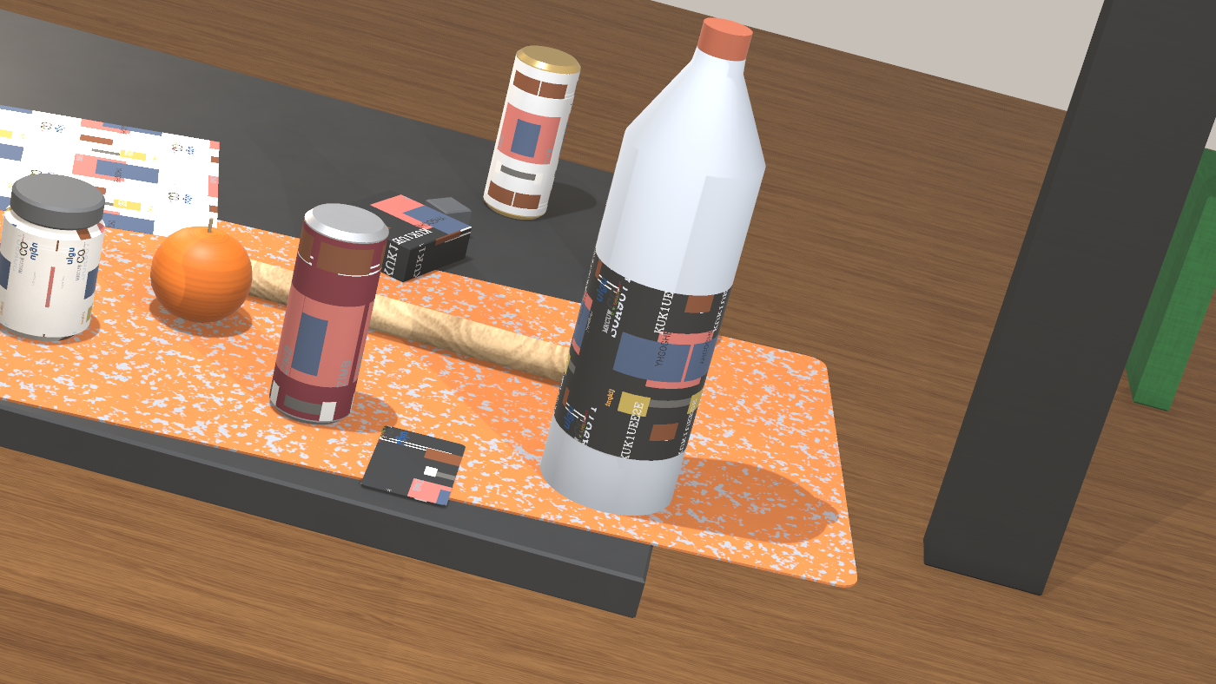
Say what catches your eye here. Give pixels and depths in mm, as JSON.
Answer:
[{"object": "bottle", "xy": [658, 285], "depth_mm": 1376}, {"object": "jar", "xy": [50, 256], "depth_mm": 1438}]

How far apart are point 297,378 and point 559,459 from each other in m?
0.172

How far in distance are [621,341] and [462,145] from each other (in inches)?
25.09

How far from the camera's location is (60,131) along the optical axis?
1.798 meters

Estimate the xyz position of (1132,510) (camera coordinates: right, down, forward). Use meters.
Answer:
(0.877, 0.283, 3.829)

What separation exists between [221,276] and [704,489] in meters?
0.349

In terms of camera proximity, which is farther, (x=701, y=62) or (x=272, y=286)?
(x=272, y=286)

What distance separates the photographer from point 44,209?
4.682 feet

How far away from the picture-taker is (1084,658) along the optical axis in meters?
3.324

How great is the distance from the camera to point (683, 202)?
135.4 cm

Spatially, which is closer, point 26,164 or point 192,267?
point 192,267

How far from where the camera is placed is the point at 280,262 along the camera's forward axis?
1.669 m

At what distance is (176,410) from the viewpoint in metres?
1.427

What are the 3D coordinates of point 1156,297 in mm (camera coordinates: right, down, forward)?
(1031, -84, 4304)

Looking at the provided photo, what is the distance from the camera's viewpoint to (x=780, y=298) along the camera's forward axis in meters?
4.325

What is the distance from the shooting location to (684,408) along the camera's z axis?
4.671 feet

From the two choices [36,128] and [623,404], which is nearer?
[623,404]

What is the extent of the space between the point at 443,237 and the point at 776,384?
0.892 feet
